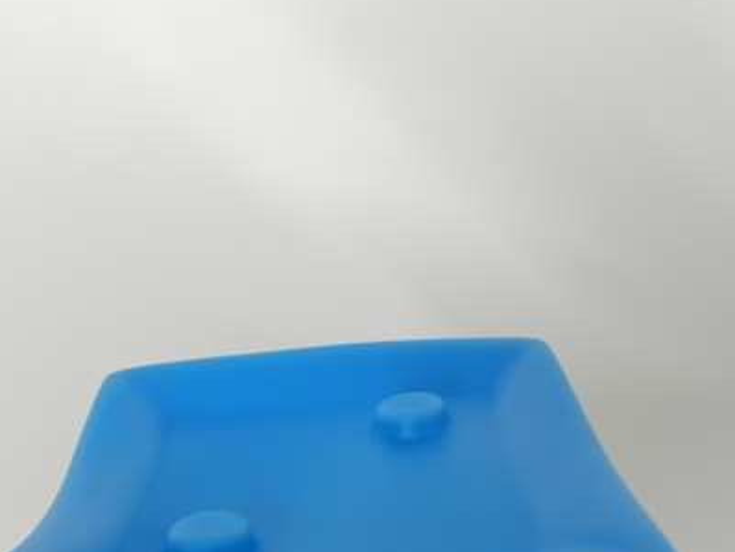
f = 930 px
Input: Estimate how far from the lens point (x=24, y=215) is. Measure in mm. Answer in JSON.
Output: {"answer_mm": 238}
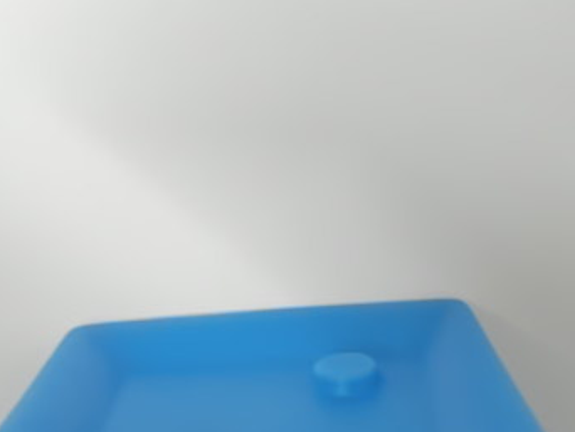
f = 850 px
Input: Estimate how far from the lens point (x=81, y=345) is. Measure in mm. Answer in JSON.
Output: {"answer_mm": 106}
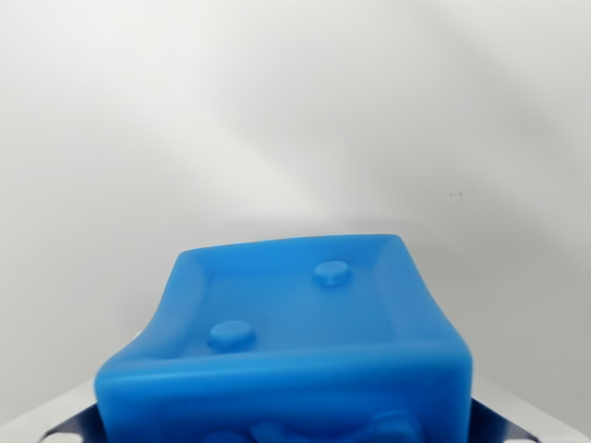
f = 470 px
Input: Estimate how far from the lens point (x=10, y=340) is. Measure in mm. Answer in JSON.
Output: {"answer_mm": 151}
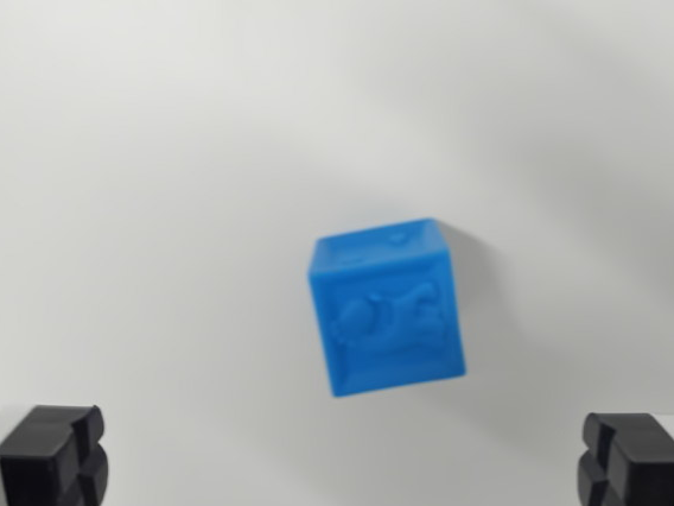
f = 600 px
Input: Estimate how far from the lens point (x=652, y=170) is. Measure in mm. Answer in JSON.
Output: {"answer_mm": 257}
